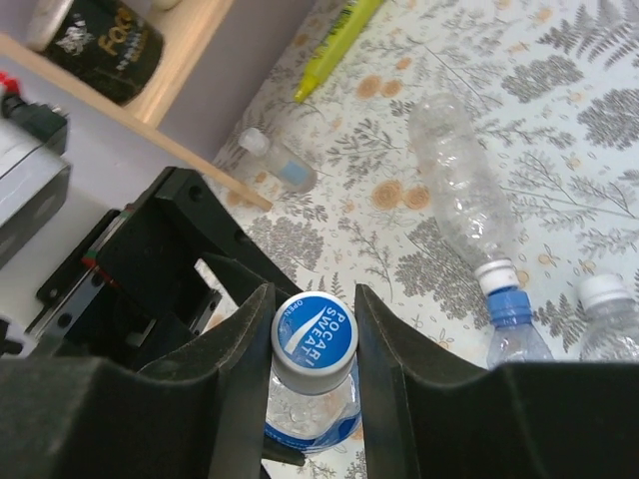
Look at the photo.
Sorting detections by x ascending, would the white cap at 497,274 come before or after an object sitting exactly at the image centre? after
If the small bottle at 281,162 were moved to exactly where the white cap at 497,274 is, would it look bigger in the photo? yes
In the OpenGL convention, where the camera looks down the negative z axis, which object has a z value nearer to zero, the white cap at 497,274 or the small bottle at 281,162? the white cap
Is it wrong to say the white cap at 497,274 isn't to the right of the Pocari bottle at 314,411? yes
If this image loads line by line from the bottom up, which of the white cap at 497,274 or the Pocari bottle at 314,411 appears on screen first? the Pocari bottle
